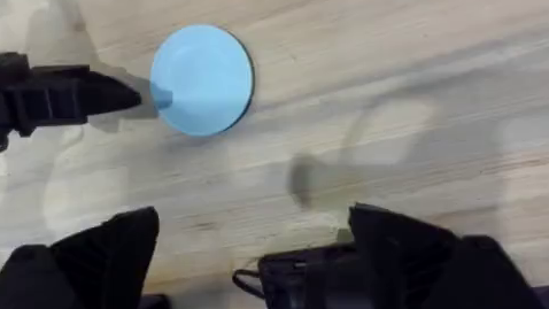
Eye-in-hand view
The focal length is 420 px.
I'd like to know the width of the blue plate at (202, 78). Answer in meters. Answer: about 0.117 m
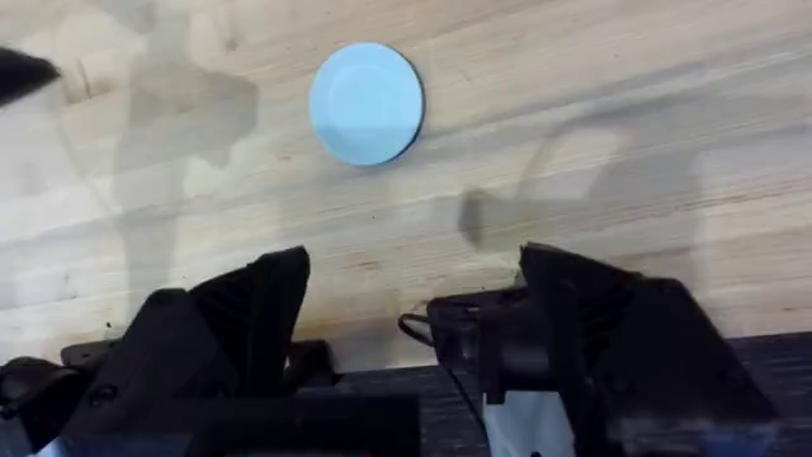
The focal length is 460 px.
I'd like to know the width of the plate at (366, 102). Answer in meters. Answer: about 0.117 m
